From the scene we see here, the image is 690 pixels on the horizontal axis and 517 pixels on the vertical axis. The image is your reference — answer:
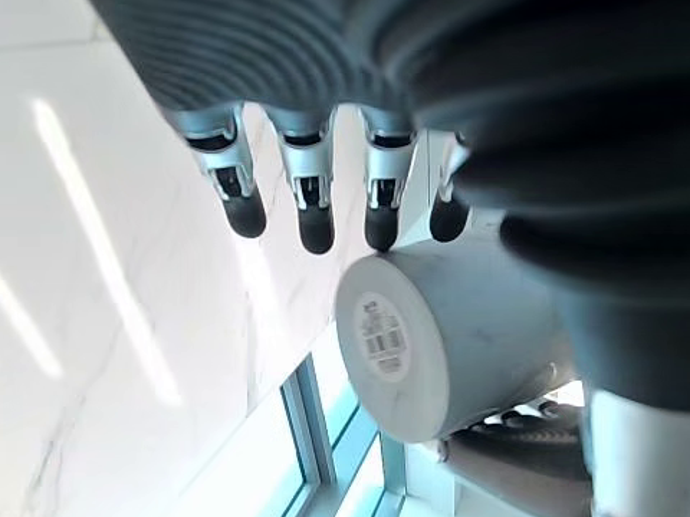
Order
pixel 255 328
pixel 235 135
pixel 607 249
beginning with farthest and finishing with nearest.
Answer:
pixel 255 328
pixel 235 135
pixel 607 249

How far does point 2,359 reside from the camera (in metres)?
0.560

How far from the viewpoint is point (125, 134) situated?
2.098 ft

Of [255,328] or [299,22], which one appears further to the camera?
[255,328]

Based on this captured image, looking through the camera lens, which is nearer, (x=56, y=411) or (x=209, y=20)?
(x=209, y=20)

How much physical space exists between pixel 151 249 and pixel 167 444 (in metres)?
0.352

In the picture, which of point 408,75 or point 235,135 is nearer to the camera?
point 408,75

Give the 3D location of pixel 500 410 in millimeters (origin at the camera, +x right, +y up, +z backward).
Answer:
(55, -53, -145)

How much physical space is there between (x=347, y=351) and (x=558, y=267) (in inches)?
5.20

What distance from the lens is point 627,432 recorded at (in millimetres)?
75

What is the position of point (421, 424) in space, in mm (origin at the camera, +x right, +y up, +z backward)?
(28, -59, -149)

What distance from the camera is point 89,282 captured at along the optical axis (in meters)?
0.636

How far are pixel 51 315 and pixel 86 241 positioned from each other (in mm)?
107

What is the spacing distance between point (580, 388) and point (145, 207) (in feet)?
2.181

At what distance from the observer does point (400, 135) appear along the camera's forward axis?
170 mm

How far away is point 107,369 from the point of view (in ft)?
2.202

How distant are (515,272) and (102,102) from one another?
630 mm

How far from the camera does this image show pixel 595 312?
2.45 inches

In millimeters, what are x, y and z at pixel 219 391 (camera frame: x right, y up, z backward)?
(-239, -257, -842)

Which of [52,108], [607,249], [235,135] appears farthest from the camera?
[52,108]

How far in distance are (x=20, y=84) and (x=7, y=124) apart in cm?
4.8

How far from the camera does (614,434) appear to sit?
0.254 feet

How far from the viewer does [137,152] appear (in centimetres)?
65.4
